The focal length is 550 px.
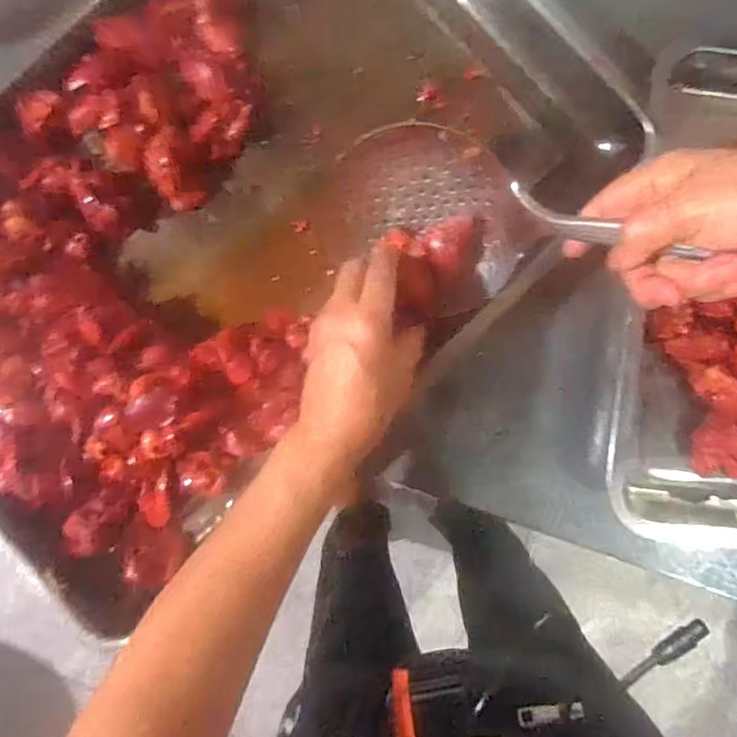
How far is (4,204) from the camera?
0.435 meters

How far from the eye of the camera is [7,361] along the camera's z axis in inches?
17.06

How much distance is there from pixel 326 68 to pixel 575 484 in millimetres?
419

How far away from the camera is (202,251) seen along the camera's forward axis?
47.0 cm

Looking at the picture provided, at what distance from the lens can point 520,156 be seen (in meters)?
0.455

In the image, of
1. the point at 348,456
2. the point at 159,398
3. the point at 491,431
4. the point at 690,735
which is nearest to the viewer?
the point at 348,456

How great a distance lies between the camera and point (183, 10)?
0.437 m

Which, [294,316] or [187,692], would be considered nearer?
[187,692]

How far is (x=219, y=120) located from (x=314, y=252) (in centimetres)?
13.0

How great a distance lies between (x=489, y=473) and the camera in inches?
19.15

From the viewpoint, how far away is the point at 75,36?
42.5cm

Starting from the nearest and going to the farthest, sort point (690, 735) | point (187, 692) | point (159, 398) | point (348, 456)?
point (187, 692)
point (348, 456)
point (159, 398)
point (690, 735)

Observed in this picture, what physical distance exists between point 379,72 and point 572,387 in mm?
318

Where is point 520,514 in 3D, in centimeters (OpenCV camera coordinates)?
(13.2, 12.2, 48.6)

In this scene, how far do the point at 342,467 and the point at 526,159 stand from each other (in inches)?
11.94

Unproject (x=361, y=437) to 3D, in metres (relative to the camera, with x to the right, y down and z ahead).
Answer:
(-0.004, 0.040, 0.353)

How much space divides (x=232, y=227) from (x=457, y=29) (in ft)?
0.820

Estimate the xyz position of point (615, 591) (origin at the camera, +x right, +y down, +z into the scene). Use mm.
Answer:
(563, 495, 1284)

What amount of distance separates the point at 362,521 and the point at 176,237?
55.2 cm

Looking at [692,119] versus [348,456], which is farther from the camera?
[692,119]

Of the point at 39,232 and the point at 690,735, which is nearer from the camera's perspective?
the point at 39,232

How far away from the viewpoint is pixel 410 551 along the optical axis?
1.327m

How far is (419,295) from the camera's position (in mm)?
415
